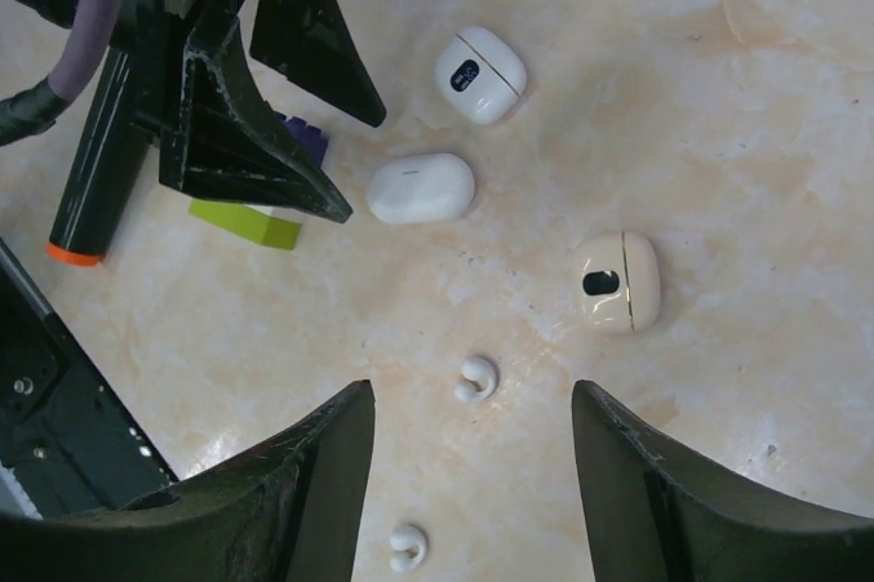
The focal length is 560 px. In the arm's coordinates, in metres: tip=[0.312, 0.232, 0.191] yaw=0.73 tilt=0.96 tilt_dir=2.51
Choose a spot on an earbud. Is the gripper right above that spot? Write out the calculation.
Earbud: pixel (478, 383)
Spot straight below the gripper: (568, 368)
Error right in the picture ≈ -0.053 m
Error up in the picture ≈ -0.010 m
Picture right, in the arm's axes = (cos(yaw), sin(yaw)) = (cos(0.73), sin(0.73)) = (0.745, 0.667)
Picture up, in the arm's axes = (-sin(yaw), cos(yaw)) = (-0.667, 0.745)
Move = error right · picture right + error up · picture up = -0.053 · (0.745, 0.667) + (-0.010) · (-0.667, 0.745) = (-0.033, -0.043) m
Target = tip + move = (0.312, 0.232) + (-0.033, -0.043) = (0.279, 0.189) m
Length of the move = √((-0.033)² + (-0.043)²) = 0.054 m
Lined up (within 0.02 m)? 0.054 ≥ 0.02, so no
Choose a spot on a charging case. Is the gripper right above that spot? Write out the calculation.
Charging case: pixel (478, 67)
Spot straight below the gripper: (568, 368)
Error right in the picture ≈ -0.046 m
Error up in the picture ≈ 0.169 m
Picture right, in the arm's axes = (cos(yaw), sin(yaw)) = (cos(0.73), sin(0.73)) = (0.745, 0.667)
Picture up, in the arm's axes = (-sin(yaw), cos(yaw)) = (-0.667, 0.745)
Move = error right · picture right + error up · picture up = -0.046 · (0.745, 0.667) + 0.169 · (-0.667, 0.745) = (-0.147, 0.095) m
Target = tip + move = (0.312, 0.232) + (-0.147, 0.095) = (0.165, 0.327) m
Length of the move = √((-0.147)² + 0.095²) = 0.175 m
Lined up (within 0.02 m)? 0.175 ≥ 0.02, so no
